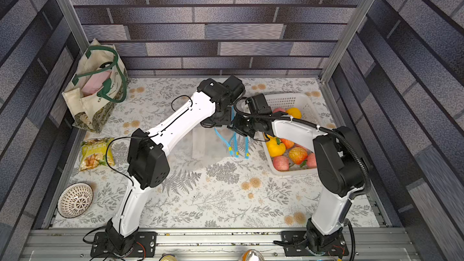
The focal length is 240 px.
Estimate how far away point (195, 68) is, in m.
1.247
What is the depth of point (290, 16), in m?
1.017
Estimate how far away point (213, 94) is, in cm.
61.2
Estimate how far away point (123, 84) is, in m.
1.073
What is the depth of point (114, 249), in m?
0.694
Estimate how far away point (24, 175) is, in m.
0.744
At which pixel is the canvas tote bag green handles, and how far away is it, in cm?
(100, 84), 92.1 cm
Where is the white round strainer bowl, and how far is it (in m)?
(75, 199), 0.831 m
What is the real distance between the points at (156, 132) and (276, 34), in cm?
81.5
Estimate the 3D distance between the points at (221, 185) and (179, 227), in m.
0.206
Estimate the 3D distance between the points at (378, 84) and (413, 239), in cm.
52.3
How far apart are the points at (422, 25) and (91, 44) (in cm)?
121.0
